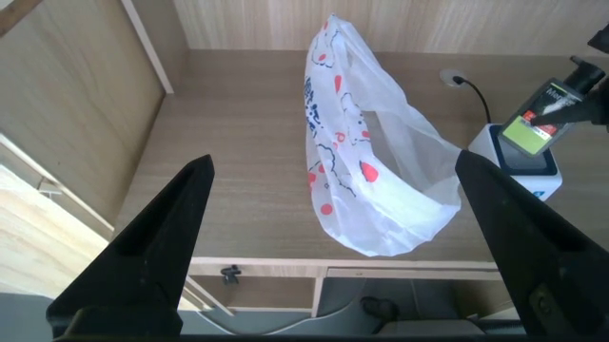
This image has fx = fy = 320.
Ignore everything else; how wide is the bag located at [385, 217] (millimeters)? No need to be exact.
Somewhere near 287 mm.
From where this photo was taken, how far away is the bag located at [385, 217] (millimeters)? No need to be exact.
409 mm or so.
